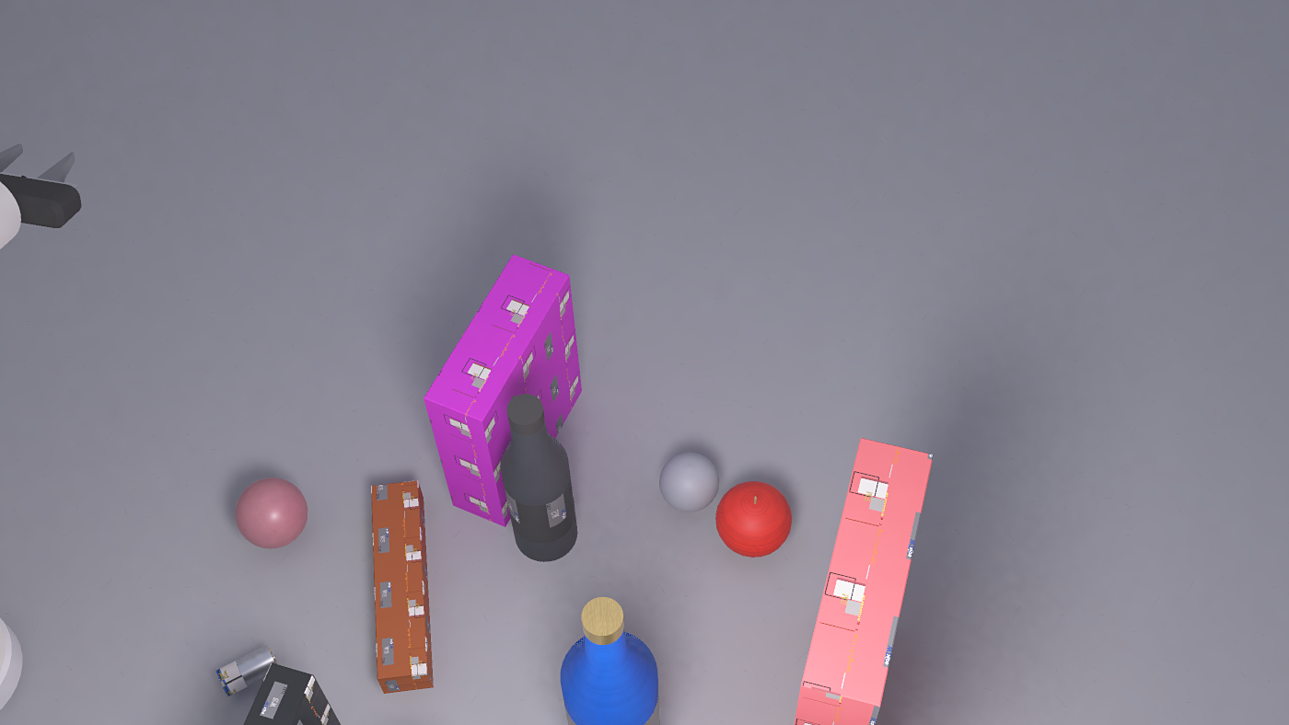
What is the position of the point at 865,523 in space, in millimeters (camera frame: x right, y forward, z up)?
(161, 1140, -117)

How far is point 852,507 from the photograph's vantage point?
1147 mm

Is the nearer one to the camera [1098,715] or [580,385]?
[1098,715]

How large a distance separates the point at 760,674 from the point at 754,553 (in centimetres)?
11.0

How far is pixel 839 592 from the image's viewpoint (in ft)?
3.645

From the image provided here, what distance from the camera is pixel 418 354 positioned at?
5.234ft

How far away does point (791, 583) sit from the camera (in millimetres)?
1450

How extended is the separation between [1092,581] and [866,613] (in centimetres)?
42.9

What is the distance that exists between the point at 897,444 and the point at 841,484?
0.071 meters

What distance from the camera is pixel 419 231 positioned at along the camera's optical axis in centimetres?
168.0

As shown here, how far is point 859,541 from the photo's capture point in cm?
113.2

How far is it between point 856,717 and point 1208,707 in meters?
0.452

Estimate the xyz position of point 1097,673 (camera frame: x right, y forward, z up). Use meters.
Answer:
(0.405, 1.396, -0.279)

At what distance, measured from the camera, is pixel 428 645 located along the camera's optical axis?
1402 millimetres

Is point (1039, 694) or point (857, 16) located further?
point (857, 16)

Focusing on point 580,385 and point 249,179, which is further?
point 249,179

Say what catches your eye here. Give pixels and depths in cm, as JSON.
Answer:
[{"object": "bottle", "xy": [609, 672], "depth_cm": 116.0}, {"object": "box", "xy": [498, 370], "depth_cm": 134.4}]

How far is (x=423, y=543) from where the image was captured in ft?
4.772
